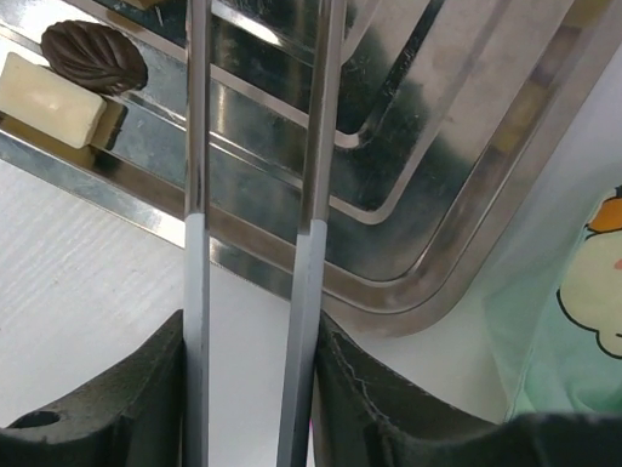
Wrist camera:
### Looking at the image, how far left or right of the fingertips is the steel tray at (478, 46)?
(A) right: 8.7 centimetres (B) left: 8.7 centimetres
A

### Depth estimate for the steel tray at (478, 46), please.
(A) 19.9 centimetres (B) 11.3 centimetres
A

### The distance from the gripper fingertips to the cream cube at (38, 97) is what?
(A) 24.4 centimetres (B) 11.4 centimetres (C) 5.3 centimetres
B

